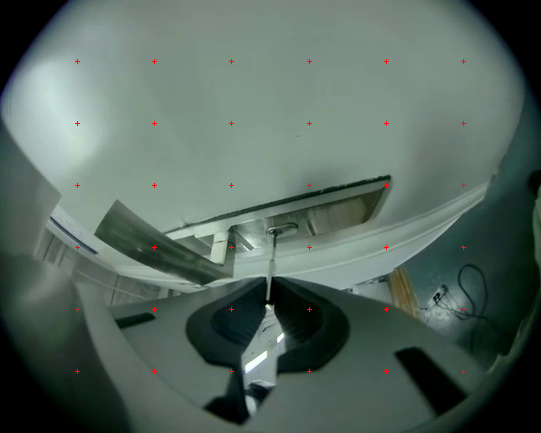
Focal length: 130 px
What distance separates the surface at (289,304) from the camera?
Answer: Depth: 81 mm.
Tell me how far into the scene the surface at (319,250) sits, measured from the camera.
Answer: Maybe 232 mm.
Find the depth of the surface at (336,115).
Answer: Around 64 mm.
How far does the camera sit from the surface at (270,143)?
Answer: I'd estimate 79 mm.
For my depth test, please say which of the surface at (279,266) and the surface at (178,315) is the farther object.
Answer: The surface at (279,266) lies farther out.
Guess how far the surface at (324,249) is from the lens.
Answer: Roughly 229 mm.
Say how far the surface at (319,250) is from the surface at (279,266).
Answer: Around 93 mm.
